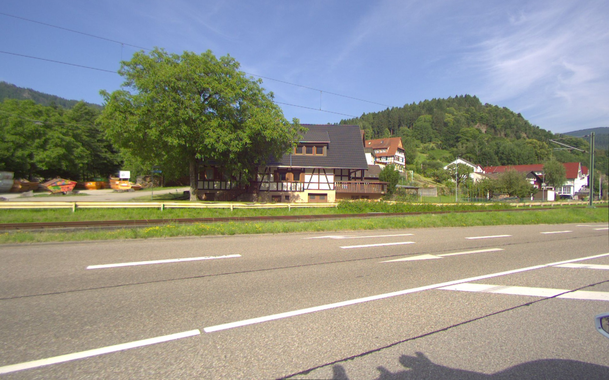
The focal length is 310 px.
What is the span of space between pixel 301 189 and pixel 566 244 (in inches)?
1003

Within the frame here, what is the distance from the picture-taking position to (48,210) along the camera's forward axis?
1510 centimetres

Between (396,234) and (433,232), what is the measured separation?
2.01 metres

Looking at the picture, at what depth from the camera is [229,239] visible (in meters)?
9.31

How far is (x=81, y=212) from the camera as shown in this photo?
15177 mm

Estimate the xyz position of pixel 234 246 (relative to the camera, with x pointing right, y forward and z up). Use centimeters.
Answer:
(-187, 814, -137)

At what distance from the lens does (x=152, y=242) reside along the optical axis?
8.45 metres

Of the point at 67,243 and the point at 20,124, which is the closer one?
the point at 67,243

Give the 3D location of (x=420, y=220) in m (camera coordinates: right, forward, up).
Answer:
(5.31, 14.60, -1.28)

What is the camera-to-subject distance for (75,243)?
25.8ft

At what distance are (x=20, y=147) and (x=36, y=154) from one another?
372 centimetres

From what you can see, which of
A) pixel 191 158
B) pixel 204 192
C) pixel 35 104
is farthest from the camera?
pixel 35 104

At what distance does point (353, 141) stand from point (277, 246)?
2948 cm

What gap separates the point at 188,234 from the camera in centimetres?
949

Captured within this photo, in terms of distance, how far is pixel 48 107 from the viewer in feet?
181

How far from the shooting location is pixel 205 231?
980 cm

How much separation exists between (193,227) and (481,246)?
8.71 metres

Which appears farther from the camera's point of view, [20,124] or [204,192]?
[20,124]

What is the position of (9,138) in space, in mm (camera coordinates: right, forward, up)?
(-45079, 47266, 7882)

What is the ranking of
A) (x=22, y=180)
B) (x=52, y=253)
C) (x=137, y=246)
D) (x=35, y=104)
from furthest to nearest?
(x=35, y=104) → (x=22, y=180) → (x=137, y=246) → (x=52, y=253)

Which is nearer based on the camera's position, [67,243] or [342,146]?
[67,243]

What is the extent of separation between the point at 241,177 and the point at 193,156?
4.57 m

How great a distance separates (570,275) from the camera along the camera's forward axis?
6.00m
